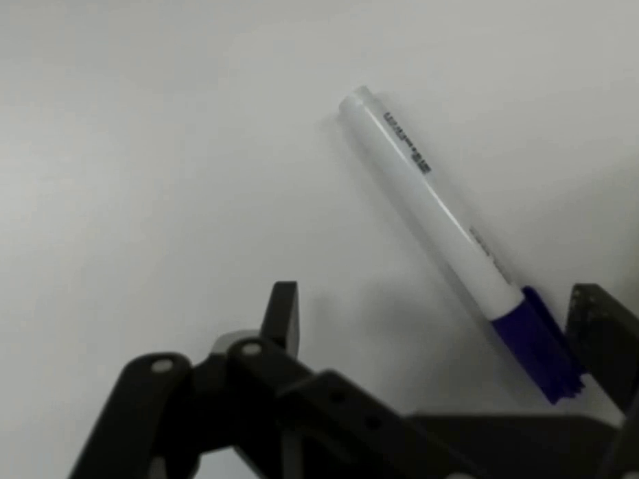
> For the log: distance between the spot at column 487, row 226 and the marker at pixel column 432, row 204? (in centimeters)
roughly 2.4 cm
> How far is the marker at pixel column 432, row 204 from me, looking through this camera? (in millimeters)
roughly 183 mm
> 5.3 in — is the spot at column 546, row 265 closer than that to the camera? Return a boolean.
false
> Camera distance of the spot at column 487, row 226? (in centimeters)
roughly 18.7 cm
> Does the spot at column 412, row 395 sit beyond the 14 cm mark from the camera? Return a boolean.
true
